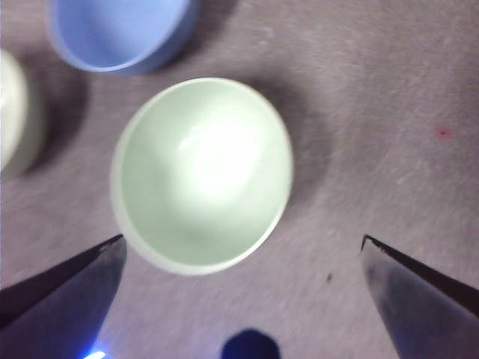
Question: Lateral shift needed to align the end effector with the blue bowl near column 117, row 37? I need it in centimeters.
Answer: 12.3 cm left

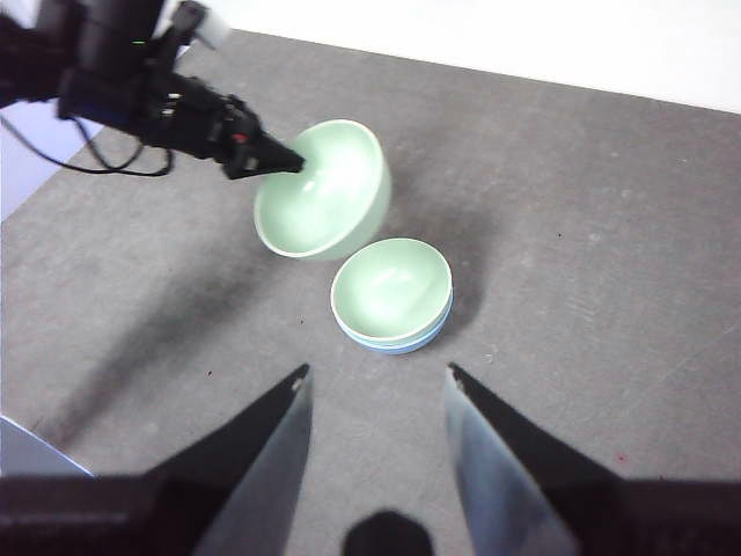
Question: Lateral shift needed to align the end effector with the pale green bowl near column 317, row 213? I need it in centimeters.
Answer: 6.6 cm left

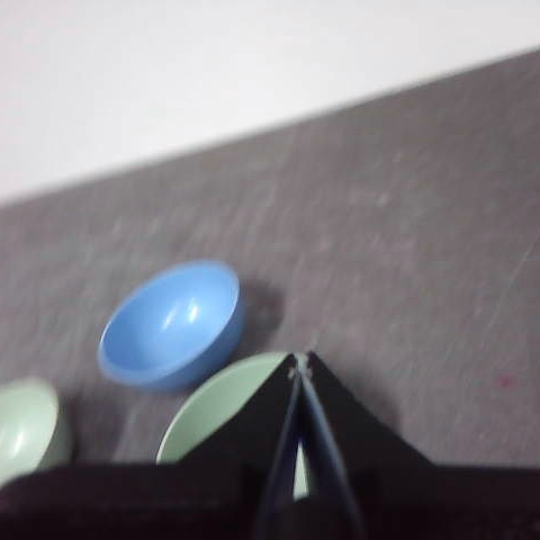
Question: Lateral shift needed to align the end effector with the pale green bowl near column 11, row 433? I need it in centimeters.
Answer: 26.4 cm left

